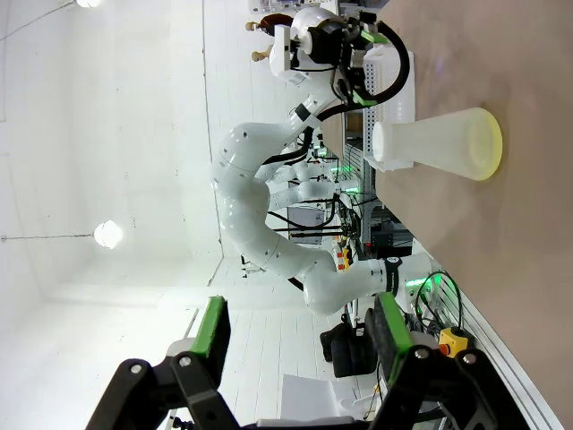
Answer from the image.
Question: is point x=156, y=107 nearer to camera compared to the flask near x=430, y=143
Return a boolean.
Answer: False

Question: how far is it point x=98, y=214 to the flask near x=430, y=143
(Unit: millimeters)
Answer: 5397 mm

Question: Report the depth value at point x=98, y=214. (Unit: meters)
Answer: It's 4.609 m away.

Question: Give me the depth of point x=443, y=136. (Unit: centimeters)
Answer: Its depth is about 29.5 cm.

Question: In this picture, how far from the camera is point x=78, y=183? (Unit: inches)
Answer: The camera is 173.3 in from point x=78, y=183.

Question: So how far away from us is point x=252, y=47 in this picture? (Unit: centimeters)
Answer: That's 423.1 cm.

